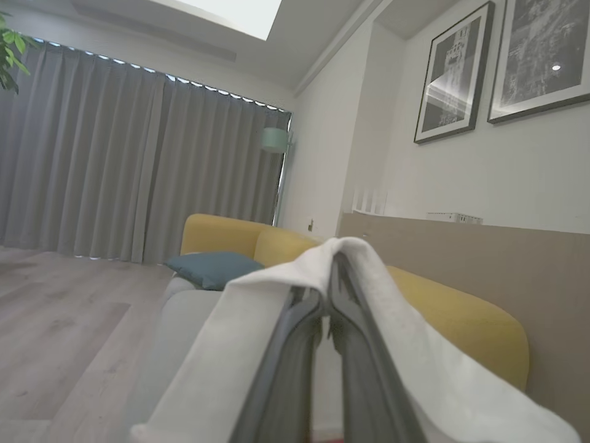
Q: How far is the point at (x=48, y=390) from where the picture was taken? Roughly is fine.
A: Around 114 centimetres.
Q: So how far away from us is the point at (x=510, y=26) in this picture? Roughly is fine.
A: Around 120 centimetres.
Q: How far is the point at (x=190, y=25) from the point at (x=154, y=149)? Roughly is fine.
A: Around 129 centimetres.
Q: Depth estimate for the point at (x=154, y=149), please. Roughly is fine.
A: Around 345 centimetres.
Q: Is it the case that the point at (x=388, y=240) lies farther from the camera than the point at (x=75, y=18)? Answer yes or no.
A: No.
